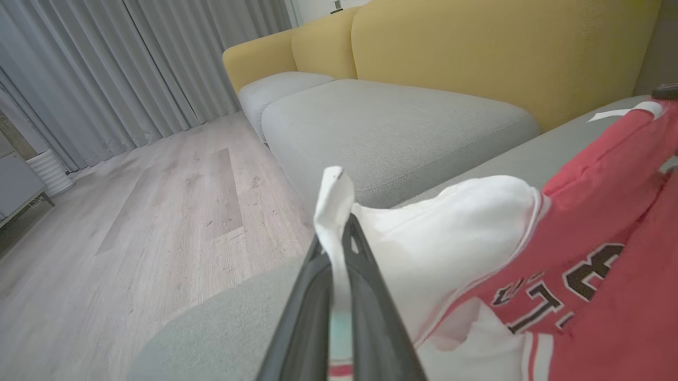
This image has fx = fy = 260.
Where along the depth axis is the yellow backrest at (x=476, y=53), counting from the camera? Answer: 0.75 metres, roughly.
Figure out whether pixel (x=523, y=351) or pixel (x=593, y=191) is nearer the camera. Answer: Pretty sure it's pixel (x=593, y=191).
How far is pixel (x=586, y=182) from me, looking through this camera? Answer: 0.16 metres, roughly.
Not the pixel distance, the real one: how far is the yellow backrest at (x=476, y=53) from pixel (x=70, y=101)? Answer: That's roughly 3.71 metres.
